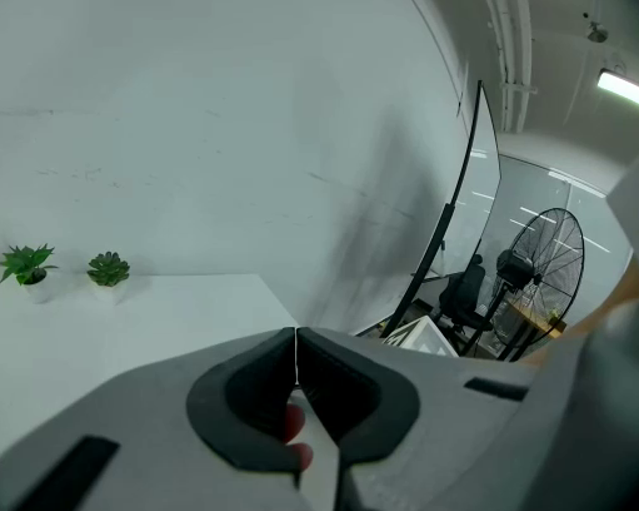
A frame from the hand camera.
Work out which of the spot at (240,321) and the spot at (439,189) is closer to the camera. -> The spot at (240,321).
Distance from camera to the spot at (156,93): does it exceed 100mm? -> Yes.
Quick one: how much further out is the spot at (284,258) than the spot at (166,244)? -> 269mm.
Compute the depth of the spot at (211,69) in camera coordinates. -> 249mm.
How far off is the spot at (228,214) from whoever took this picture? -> 434mm.
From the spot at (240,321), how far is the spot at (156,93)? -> 491mm.
